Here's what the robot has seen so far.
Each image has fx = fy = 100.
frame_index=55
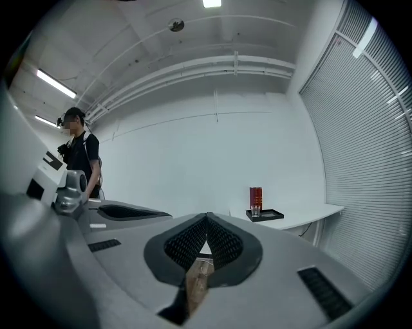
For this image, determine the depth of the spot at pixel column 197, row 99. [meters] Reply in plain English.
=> Its depth is about 1.52 metres.
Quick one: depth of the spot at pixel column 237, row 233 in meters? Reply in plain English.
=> The depth is 0.06 metres.
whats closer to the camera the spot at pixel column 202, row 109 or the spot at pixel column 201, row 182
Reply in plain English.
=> The spot at pixel column 201, row 182, by the look of it.
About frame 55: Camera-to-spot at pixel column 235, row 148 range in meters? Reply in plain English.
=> About 1.27 metres.
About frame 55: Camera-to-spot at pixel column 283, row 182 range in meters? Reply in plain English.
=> Roughly 1.08 metres from the viewpoint.
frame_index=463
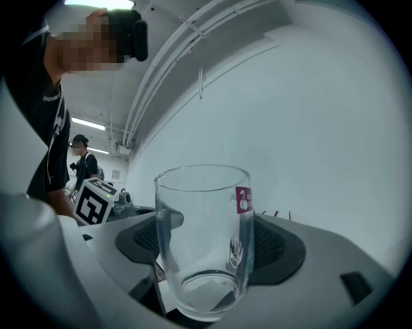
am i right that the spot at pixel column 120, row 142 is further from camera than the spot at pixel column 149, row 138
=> yes
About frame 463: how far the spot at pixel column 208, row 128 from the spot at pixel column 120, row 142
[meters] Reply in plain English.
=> Estimated: 4.44 metres.
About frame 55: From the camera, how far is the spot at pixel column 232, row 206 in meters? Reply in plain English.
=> Close to 1.15 metres.
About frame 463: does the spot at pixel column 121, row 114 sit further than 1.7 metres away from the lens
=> yes
